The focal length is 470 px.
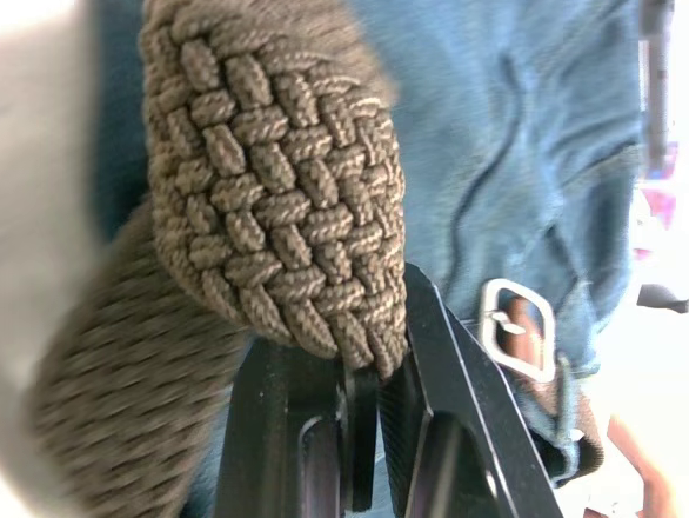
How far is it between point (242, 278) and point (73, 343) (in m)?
0.050

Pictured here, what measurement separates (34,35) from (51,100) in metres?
0.013

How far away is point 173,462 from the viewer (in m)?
0.089

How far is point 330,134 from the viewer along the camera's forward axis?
6.0 centimetres

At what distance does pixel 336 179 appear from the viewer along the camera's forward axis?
6.0cm

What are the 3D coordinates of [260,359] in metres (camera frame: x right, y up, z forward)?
(-0.011, -0.013, 0.061)

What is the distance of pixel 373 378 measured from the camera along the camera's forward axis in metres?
0.064

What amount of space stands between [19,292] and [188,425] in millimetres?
45

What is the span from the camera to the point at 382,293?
0.063m

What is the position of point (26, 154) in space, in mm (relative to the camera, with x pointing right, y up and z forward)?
(-68, 22, 97)

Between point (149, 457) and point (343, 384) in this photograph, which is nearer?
point (343, 384)

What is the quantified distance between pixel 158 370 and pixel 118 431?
1.3 centimetres

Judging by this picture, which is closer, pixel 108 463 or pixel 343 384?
pixel 343 384

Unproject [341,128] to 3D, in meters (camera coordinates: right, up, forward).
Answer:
(0.000, 0.017, 0.061)

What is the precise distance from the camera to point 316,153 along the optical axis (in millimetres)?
59

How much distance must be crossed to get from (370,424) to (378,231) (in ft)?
0.092

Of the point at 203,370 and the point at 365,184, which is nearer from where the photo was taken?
the point at 365,184

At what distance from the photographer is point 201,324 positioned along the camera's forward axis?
0.290 ft

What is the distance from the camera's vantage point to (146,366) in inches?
3.41

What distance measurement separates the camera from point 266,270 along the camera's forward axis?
0.058 metres

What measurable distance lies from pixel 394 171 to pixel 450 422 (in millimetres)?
34
